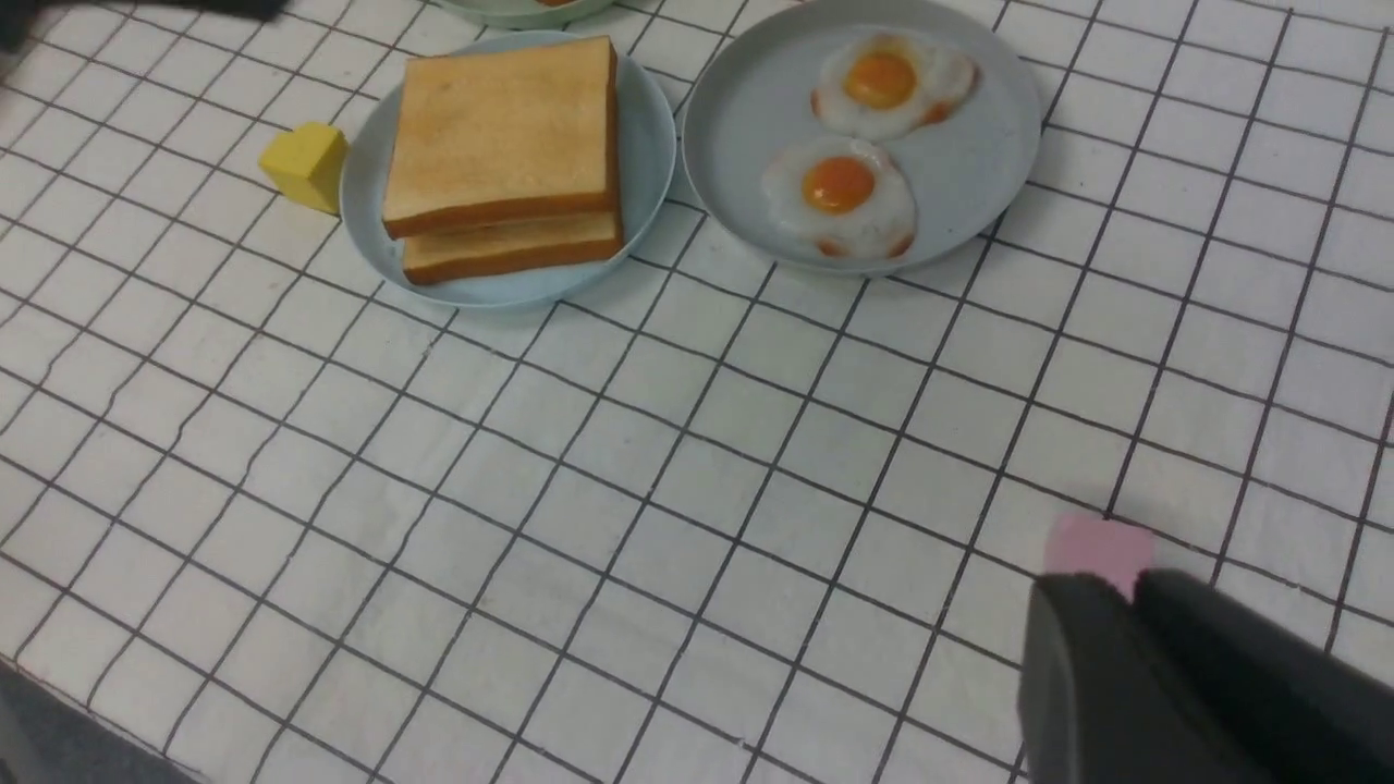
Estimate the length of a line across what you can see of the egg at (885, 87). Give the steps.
Actual size: about 7.9 cm
Edges: (820, 72), (959, 105)
Size in the image = sqrt((959 - 820)^2 + (105 - 72)^2) = 143 px
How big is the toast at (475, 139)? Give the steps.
Actual size: about 11.9 cm
Edges: (393, 149), (616, 123)
Size in the image = sqrt((616 - 393)^2 + (149 - 123)^2) = 225 px
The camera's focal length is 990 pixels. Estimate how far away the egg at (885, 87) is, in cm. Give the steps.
Distance from the camera = focal length * actual size / size in the image = 990 * 7.9 / 143 = 54.7 cm
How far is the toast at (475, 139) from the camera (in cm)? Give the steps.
Distance from the camera = focal length * actual size / size in the image = 990 * 11.9 / 225 = 52.4 cm
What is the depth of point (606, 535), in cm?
46.1
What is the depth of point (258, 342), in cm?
53.4
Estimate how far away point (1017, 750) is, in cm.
39.9
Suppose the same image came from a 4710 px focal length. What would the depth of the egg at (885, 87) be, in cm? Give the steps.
Distance from the camera = focal length * actual size / size in the image = 4710 * 7.9 / 143 = 260.2 cm
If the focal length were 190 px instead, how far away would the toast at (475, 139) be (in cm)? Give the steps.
Distance from the camera = focal length * actual size / size in the image = 190 * 11.9 / 225 = 10.0 cm
